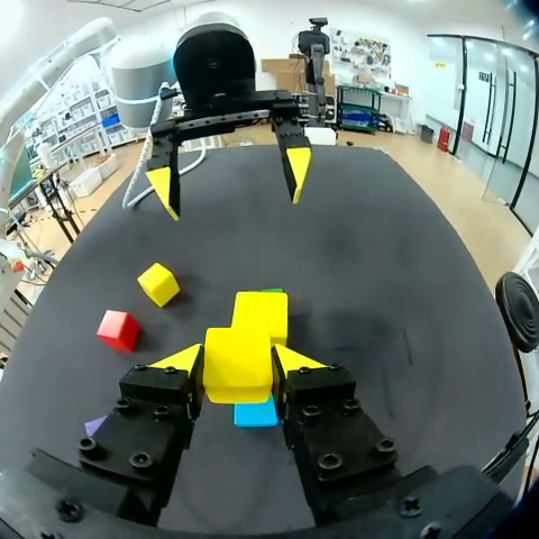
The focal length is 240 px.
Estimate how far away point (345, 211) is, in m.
0.33
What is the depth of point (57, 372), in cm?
18.6
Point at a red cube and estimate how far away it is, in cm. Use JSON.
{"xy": [120, 330], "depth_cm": 19.2}
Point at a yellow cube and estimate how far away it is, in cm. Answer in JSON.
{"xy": [157, 281], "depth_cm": 23.2}
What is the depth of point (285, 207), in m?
0.35
